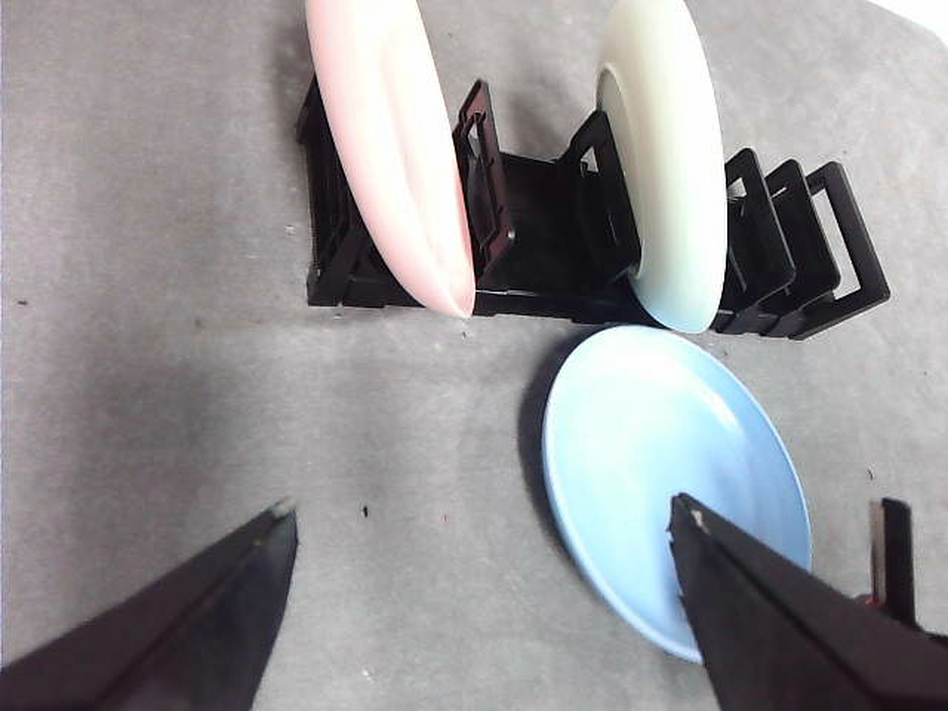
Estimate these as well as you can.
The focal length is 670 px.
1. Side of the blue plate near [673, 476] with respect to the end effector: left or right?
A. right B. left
A
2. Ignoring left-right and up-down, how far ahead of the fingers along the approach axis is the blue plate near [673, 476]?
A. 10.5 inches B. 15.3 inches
A
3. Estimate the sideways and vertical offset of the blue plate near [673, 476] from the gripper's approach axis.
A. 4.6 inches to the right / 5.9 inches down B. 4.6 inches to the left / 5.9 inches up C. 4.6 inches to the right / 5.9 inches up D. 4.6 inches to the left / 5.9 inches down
A
